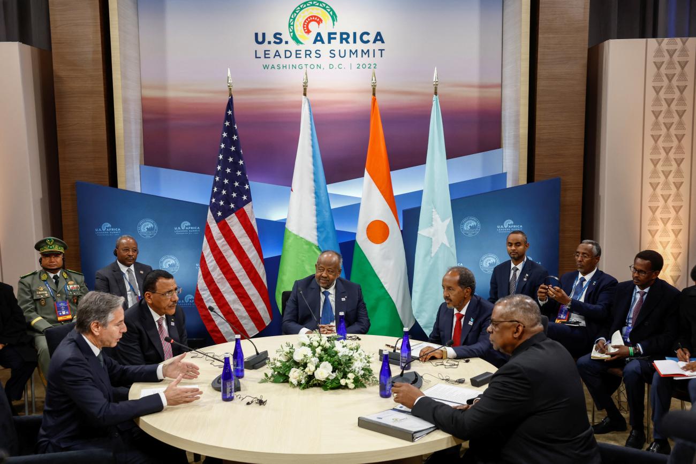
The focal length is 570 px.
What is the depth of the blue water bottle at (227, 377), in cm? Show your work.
Edge pixels: (227, 353), (228, 401)
Real span across the view ≈ 25.1 cm
Span in the image = √((228 - 227)² + (401 - 353)²) = 48 px
Distance from the camera = focal length × real span / span in the image = 570 × 25.1 / 48 = 298.1 cm
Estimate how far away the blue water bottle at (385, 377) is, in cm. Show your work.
Edge pixels: (384, 349), (384, 398)
Real span across the view ≈ 25.6 cm
Span in the image = 398 - 349 = 49 px
Distance from the camera = focal length × real span / span in the image = 570 × 25.6 / 49 = 297.8 cm
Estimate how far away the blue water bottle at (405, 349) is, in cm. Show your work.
Edge pixels: (405, 328), (405, 370)
Real span across the view ≈ 26.2 cm
Span in the image = 370 - 328 = 42 px
Distance from the camera = focal length × real span / span in the image = 570 × 26.2 / 42 = 355.6 cm
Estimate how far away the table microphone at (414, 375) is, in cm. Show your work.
Edge pixels: (402, 382), (450, 340)
Real span across the view ≈ 35.6 cm
Span in the image = √((450 - 402)² + (382 - 340)²) = 64 px
Distance from the camera = focal length × real span / span in the image = 570 × 35.6 / 64 = 317.1 cm
